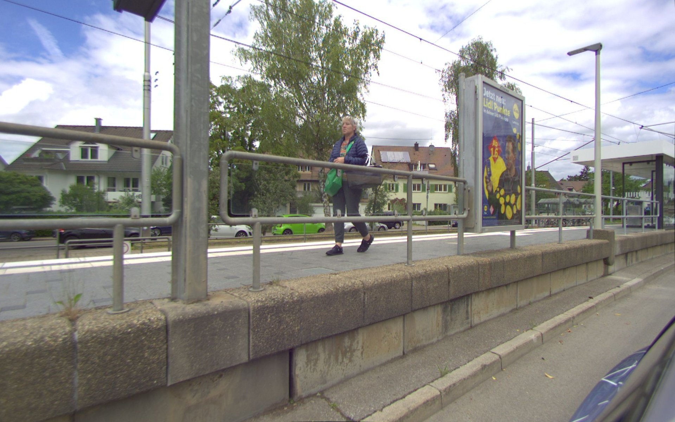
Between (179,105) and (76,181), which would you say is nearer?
(179,105)

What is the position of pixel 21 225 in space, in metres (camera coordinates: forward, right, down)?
(1.59, -1.42, 0.08)

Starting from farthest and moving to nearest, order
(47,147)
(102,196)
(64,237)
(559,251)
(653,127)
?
1. (47,147)
2. (102,196)
3. (653,127)
4. (64,237)
5. (559,251)

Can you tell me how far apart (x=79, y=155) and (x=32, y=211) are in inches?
343

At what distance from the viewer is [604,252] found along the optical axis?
6742 millimetres

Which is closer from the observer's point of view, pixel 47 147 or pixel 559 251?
pixel 559 251

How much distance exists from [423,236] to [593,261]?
317 centimetres

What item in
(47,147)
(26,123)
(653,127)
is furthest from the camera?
(47,147)

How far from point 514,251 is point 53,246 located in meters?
21.9

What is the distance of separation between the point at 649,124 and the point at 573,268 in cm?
2622

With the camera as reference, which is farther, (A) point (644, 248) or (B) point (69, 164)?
(B) point (69, 164)

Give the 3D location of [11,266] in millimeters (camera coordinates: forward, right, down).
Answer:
(3281, -3027, 539)

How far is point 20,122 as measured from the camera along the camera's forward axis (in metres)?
1.59

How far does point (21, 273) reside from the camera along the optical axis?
290cm

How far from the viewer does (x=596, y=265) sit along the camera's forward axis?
266 inches

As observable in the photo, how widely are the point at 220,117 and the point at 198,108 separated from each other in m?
0.18

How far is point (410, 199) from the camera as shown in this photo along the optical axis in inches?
135

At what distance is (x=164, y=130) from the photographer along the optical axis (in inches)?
1606

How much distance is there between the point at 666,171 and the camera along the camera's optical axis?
11.0 meters

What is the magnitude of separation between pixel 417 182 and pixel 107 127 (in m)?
47.2

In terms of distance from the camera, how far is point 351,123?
4381 millimetres

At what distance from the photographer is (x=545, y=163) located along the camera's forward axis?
30426mm

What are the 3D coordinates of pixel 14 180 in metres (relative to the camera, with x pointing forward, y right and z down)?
(27.03, -24.67, -1.95)
